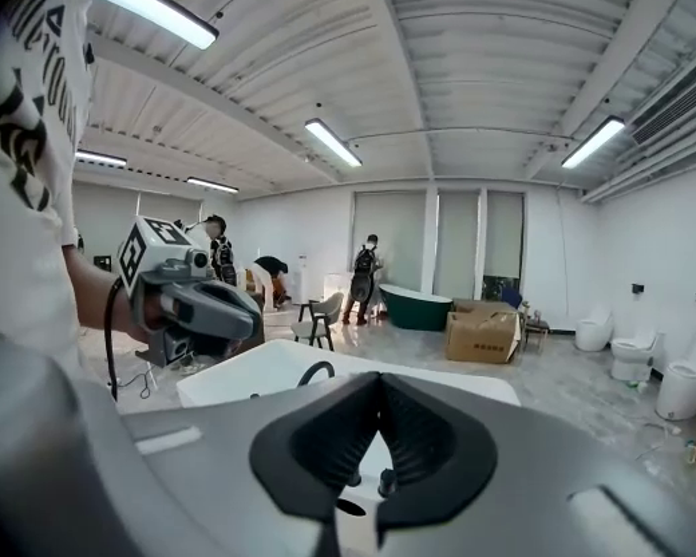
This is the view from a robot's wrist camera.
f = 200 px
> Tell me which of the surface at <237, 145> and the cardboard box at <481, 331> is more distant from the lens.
Probably the surface at <237, 145>.
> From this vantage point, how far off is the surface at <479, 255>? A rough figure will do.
Depth: 10 ft.
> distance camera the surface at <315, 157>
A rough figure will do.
The surface at <315, 157> sits about 11 ft away.
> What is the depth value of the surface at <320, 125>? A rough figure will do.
I'd estimate 6 ft.
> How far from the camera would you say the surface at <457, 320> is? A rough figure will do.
The camera is 7 ft from the surface at <457, 320>.
